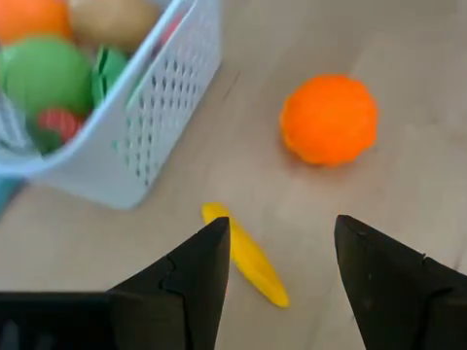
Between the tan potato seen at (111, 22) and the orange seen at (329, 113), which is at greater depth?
tan potato
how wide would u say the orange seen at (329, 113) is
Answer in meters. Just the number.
0.051
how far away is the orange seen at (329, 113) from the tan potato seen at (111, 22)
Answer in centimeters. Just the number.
14.0
